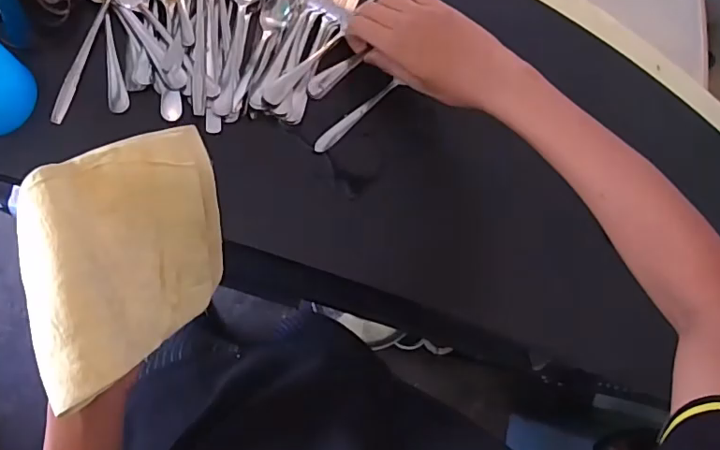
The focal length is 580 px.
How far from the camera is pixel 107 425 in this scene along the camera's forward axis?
1.224 feet

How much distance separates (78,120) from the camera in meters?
0.474

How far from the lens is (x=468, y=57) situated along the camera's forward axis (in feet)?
1.588

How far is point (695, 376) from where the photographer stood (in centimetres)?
30.5

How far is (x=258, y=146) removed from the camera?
52.8cm

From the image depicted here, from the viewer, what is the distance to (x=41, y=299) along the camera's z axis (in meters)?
0.347

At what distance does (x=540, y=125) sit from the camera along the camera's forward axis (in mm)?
444

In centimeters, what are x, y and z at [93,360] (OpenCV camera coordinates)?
(-17.3, 8.6, 33.9)

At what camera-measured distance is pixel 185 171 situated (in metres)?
0.417

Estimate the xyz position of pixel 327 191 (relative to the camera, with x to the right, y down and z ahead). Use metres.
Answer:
(-0.031, -0.031, 0.547)

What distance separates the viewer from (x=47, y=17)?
1.426 ft
